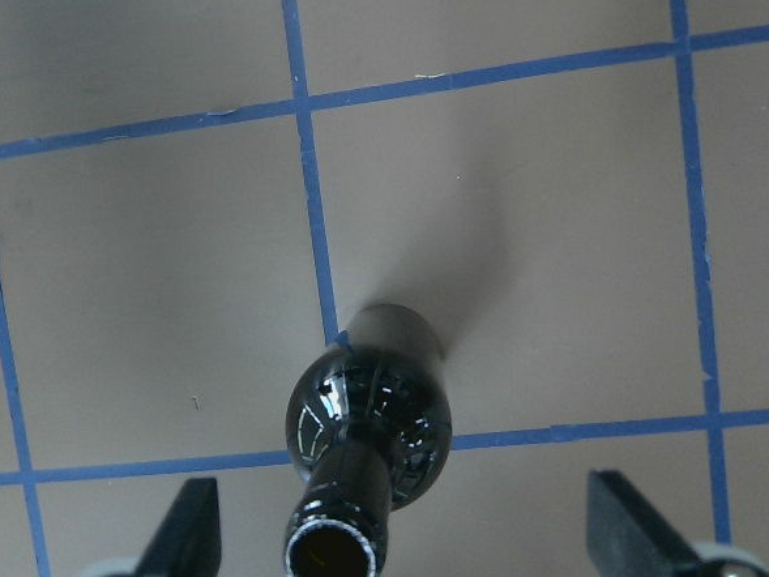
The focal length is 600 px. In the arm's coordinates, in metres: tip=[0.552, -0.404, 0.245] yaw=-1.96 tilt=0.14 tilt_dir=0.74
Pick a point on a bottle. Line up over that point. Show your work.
Bottle: at (371, 407)
Going straight down, the gripper lands at: (411, 404)
Offset right in the image ≈ -0.015 m
Offset up in the image ≈ 0.000 m
Image right, in the arm's axes = (cos(yaw), sin(yaw)) = (cos(-1.96), sin(-1.96)) = (-0.379, -0.925)
Image up, in the arm's axes = (-sin(yaw), cos(yaw)) = (0.925, -0.379)
Move = offset right × image right + offset up × image up = -0.015 × (-0.379, -0.925) + 0.000 × (0.925, -0.379) = (0.006, 0.014) m
Goal = tip + move = (0.552, -0.404) + (0.006, 0.014) = (0.558, -0.390) m
Distance to move = √(0.006² + 0.014²) = 0.015 m
Lined up before the move (within 0.02 m)? 0.015 < 0.02, so yes
